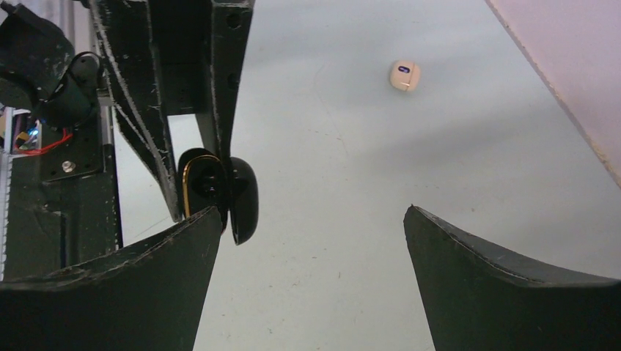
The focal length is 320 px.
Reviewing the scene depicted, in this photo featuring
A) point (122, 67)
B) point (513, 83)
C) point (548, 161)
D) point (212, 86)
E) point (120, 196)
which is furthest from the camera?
point (513, 83)

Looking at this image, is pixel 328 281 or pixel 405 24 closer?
pixel 328 281

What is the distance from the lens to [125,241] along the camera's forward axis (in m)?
0.382

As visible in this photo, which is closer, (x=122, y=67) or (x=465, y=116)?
(x=122, y=67)

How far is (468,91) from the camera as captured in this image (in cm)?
52.6

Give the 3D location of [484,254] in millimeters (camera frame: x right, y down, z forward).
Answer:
(49, 22, 87)

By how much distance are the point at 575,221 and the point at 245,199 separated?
1.647ft

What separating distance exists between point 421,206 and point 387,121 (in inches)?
5.55

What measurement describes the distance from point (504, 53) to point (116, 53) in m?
0.638

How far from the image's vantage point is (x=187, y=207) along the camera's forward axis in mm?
174

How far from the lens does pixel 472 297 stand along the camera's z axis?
87 millimetres

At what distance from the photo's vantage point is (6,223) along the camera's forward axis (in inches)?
14.80

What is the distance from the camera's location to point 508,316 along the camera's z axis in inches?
2.78

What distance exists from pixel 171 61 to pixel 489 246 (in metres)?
0.184

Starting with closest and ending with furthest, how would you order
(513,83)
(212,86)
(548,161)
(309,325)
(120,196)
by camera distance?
(212,86), (309,325), (120,196), (548,161), (513,83)

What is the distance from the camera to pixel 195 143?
1.459 ft

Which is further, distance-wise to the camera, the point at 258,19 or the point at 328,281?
the point at 258,19

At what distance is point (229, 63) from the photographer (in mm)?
173

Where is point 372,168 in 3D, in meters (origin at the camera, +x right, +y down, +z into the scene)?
(0.089, -0.009, 0.451)

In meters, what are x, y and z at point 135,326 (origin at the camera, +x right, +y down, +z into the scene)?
(-0.044, 0.038, 0.079)

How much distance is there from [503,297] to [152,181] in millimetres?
427

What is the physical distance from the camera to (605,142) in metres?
0.498

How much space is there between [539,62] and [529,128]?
16.2 centimetres
